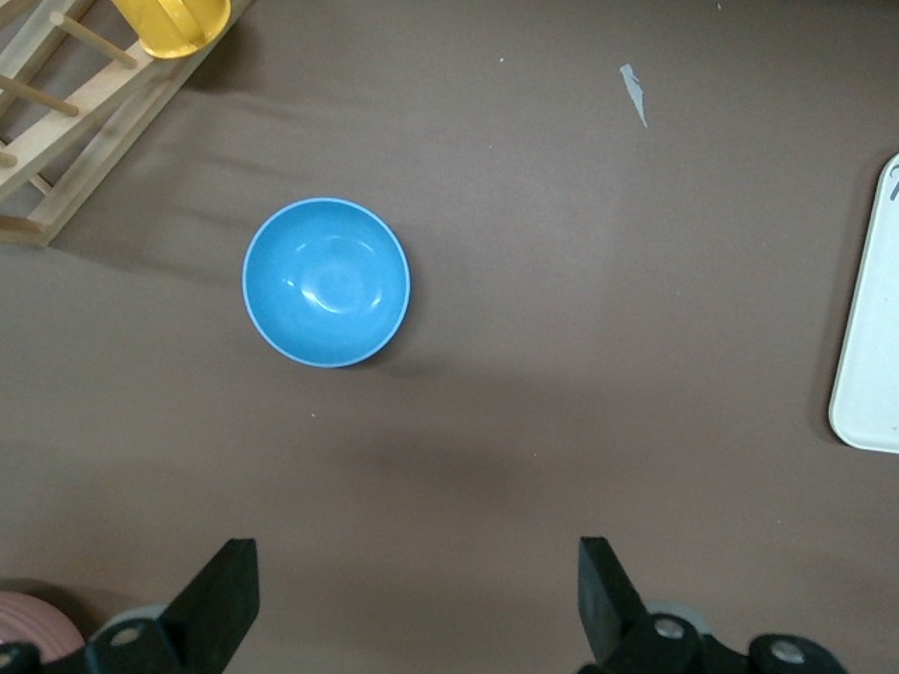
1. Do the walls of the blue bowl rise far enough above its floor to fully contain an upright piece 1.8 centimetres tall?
yes
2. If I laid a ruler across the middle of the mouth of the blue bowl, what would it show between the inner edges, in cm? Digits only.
12.3
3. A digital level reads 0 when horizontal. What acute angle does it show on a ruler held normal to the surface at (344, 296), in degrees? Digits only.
88
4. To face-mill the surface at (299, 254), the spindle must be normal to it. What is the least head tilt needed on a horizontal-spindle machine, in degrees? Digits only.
56
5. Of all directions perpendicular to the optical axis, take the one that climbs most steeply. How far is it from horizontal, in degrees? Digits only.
6
